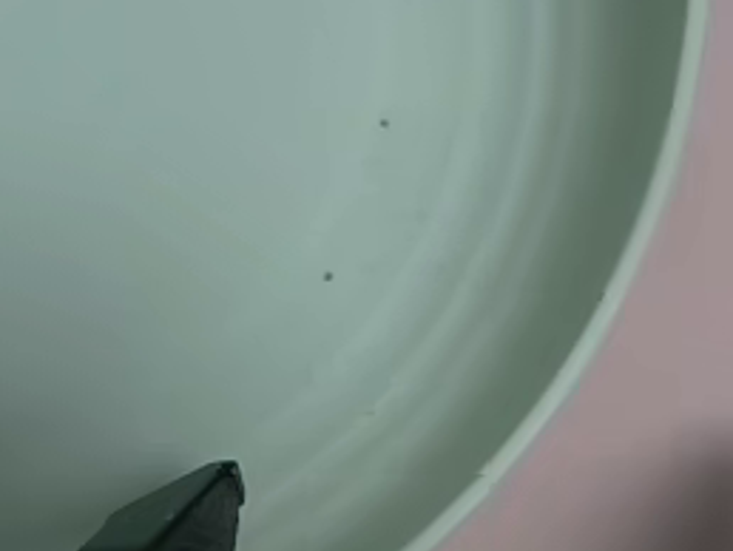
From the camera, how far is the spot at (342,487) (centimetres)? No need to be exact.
15 centimetres, roughly.
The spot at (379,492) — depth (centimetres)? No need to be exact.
Close to 15 centimetres.
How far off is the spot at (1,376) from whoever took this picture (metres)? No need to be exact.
It's 0.16 metres away.
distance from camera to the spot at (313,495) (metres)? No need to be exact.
0.15 metres or so.
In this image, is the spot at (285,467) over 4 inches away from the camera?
yes
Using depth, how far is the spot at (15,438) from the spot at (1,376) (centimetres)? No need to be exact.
About 1 centimetre.
